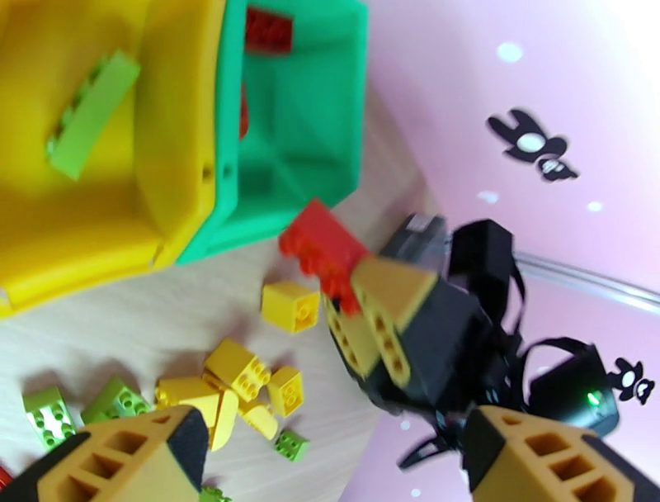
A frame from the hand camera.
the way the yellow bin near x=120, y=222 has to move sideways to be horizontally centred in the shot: right.
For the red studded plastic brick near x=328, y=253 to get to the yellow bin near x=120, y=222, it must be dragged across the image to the left.
